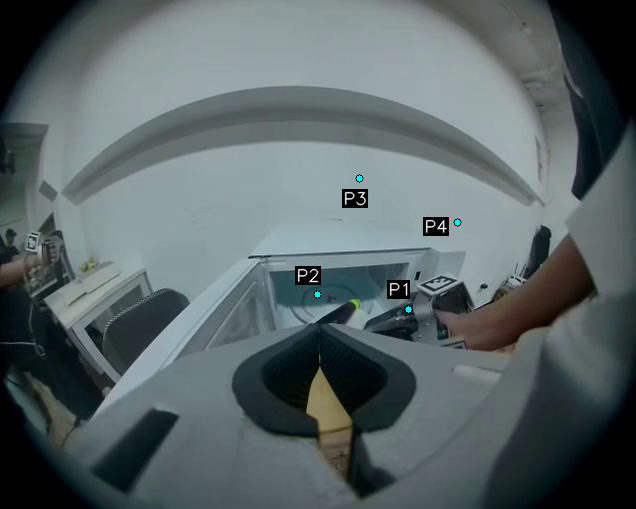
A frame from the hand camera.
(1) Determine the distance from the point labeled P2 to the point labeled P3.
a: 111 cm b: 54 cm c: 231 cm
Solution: b
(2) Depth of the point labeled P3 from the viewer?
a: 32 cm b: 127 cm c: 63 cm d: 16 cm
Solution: c
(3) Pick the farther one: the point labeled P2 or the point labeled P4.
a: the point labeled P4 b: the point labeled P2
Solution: a
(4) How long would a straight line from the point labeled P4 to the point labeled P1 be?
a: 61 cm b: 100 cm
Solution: b
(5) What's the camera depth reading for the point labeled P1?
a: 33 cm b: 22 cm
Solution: b
